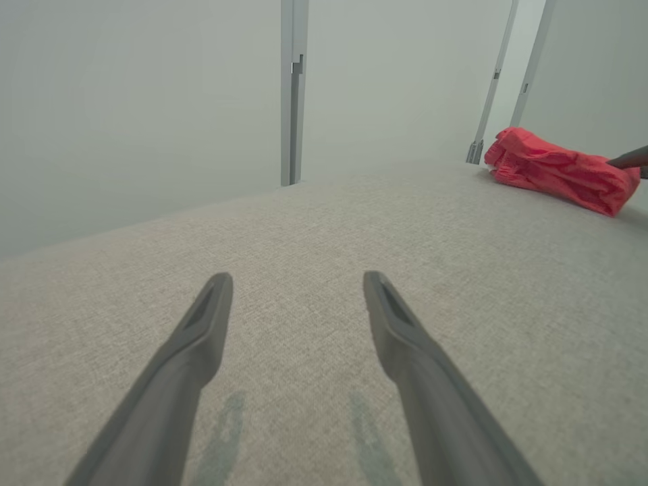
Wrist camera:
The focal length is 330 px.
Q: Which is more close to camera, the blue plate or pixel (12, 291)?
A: The camera can't see the blue plate from here.
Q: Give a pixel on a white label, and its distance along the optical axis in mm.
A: I don't see the white label anywhere in the frame.
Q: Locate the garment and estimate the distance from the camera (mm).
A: (559, 169), 367 mm
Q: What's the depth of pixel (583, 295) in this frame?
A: ~206 mm
